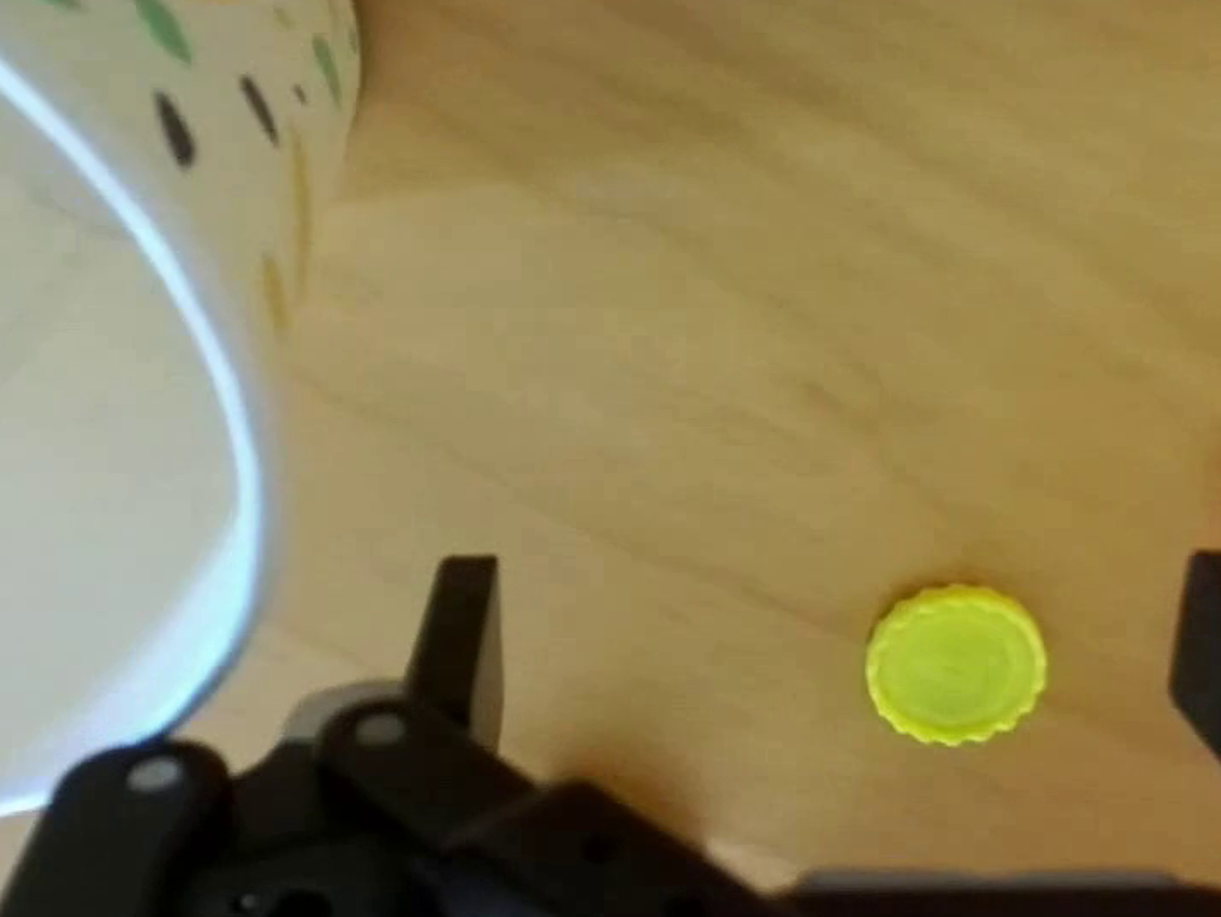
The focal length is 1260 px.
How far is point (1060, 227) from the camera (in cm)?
19.7
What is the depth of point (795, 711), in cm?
24.0
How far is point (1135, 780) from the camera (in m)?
0.242
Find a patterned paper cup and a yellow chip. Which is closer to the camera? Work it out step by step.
Patterned paper cup: pixel (293, 105), depth ≈ 13.8 cm
Yellow chip: pixel (955, 664), depth ≈ 22.6 cm
Comparison: 13.8 < 22.6
Closer: patterned paper cup
